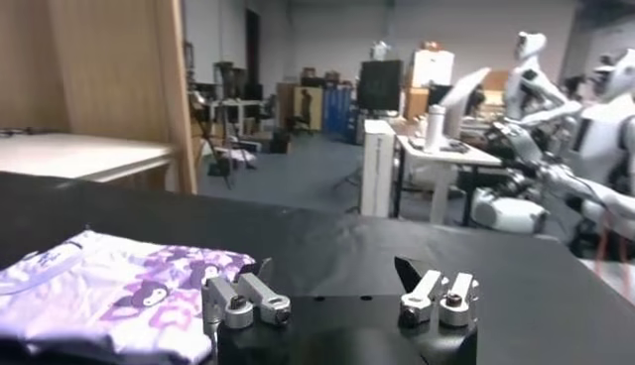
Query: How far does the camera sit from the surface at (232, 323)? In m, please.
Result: roughly 0.14 metres
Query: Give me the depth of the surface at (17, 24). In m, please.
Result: roughly 1.81 metres
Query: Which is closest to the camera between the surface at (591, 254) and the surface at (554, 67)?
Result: the surface at (591, 254)
